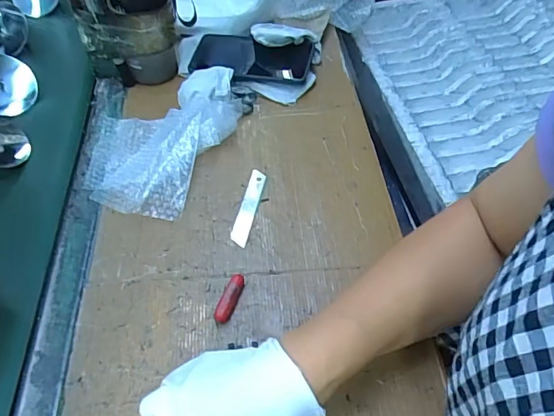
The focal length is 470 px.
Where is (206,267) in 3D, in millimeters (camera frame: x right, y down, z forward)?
(-69, 58, 458)

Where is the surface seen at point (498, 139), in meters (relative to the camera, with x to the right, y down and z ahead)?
(0.317, -0.099, 0.697)

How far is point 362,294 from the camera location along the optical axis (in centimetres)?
35.5

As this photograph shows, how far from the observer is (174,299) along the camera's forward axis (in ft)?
1.434

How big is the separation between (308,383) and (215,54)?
539 mm

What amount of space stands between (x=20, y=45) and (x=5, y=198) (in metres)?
0.326

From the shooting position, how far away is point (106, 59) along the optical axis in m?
0.614

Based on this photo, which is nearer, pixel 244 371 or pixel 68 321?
pixel 244 371

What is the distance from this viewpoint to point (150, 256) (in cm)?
46.6

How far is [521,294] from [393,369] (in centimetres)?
20.0

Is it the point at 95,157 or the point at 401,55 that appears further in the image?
the point at 401,55

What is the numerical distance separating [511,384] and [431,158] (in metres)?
0.464

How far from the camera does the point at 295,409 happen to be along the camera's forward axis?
303 mm

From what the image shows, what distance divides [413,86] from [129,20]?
1.527 ft

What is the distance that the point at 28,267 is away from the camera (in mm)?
456

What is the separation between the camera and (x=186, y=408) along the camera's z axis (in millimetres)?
296

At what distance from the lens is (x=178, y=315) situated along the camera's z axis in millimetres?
427

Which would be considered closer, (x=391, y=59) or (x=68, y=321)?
(x=68, y=321)

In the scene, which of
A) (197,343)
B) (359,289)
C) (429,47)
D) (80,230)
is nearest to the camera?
(359,289)

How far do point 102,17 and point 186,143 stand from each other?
20.4 centimetres

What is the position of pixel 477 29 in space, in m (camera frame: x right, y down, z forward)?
(0.370, -0.330, 0.894)

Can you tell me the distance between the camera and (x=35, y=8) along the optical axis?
75.1 cm

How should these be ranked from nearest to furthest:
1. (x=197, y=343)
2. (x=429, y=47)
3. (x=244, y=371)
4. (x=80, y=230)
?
(x=244, y=371), (x=197, y=343), (x=80, y=230), (x=429, y=47)
